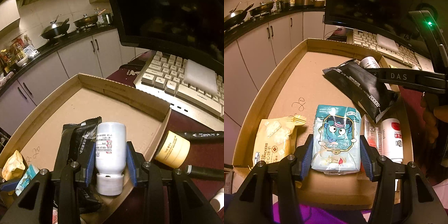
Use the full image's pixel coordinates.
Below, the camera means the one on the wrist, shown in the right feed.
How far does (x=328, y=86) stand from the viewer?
184 millimetres

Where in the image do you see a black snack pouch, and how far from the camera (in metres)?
(360, 86), 0.145 metres

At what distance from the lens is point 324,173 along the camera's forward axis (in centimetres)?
11.0

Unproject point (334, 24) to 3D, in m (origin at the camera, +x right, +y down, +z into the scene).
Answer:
(-0.005, -0.334, 0.303)

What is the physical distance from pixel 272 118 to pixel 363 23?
1.366 feet

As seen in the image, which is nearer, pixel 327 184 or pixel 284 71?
pixel 327 184

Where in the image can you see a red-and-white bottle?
[392, 137]

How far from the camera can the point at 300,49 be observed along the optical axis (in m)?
0.209

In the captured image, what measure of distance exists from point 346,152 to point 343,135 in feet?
0.059

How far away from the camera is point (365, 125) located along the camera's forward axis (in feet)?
0.472

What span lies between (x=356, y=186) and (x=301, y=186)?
0.066 meters

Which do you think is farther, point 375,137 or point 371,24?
point 371,24

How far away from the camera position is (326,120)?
0.392ft

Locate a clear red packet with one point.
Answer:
(371, 134)

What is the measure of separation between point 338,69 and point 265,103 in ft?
0.414

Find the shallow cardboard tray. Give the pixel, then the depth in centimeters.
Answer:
(306, 72), 19.7 centimeters

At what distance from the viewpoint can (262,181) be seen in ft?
0.154

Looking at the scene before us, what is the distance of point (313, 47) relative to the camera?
0.240m

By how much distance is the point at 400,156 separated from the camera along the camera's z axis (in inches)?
4.14

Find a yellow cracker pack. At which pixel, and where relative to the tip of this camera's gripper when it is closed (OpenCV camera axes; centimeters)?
(273, 139), offset (-6.5, -0.7, -3.6)

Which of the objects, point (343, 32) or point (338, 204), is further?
point (343, 32)

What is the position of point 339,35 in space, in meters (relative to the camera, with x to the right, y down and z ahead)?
(0.015, -0.310, 0.352)
